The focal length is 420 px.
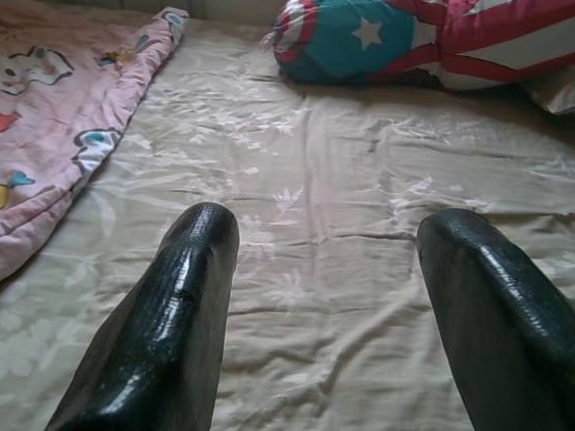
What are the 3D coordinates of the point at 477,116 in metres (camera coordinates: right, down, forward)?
(0.442, -0.230, 0.942)

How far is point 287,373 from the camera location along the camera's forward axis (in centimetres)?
44.6

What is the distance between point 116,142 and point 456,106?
0.754m

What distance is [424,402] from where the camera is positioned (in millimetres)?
433

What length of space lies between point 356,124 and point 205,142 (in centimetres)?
32.1

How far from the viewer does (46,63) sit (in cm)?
89.9

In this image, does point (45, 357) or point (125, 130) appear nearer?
point (45, 357)

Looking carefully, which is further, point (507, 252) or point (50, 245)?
point (50, 245)

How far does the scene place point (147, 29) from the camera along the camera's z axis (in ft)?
3.298

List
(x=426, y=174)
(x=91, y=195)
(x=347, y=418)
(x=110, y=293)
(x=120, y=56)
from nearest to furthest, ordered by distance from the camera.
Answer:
(x=347, y=418), (x=110, y=293), (x=91, y=195), (x=426, y=174), (x=120, y=56)

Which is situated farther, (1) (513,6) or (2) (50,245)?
(1) (513,6)

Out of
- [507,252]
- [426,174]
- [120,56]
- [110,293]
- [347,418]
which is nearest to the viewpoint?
[507,252]

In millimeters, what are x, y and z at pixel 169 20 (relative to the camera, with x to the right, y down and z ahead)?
(-300, -493, 1036)

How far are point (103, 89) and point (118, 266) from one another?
0.468m

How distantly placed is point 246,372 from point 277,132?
50.7cm

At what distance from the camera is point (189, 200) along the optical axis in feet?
2.125

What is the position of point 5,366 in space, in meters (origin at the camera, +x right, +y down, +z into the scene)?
(-0.281, 0.150, 0.423)

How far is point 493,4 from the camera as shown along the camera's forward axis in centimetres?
85.9

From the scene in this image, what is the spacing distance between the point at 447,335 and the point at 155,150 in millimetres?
723

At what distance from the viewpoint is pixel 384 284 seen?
1.816 feet

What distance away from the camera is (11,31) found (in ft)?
3.307

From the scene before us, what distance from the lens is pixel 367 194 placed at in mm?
700

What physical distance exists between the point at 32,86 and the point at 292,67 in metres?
0.551
